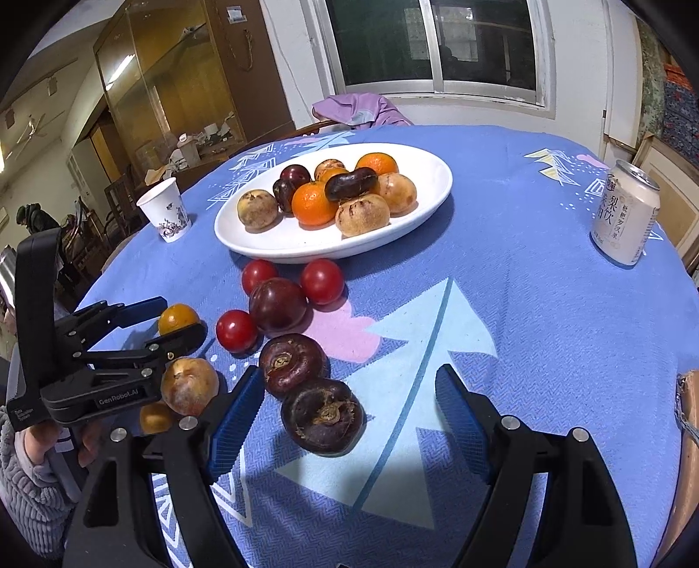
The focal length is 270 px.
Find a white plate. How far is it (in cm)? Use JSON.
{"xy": [295, 251], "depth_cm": 18.2}
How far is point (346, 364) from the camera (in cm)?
16.1
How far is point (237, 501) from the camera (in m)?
0.11
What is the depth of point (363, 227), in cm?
19.8
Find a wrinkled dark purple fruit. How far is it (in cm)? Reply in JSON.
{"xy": [321, 415], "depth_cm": 12.1}
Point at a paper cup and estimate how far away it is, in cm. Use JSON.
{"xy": [164, 208], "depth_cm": 30.1}
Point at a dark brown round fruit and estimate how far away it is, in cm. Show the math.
Location: (278, 304)
Opposite edges: (253, 319), (302, 290)
Size in pixels = √((302 - 253)² + (319 - 290)²) = 57 px
Real size ≈ 3.7 cm
Depth = focal length × real size / size in pixels = 270 × 3.7 / 57 = 17.5 cm
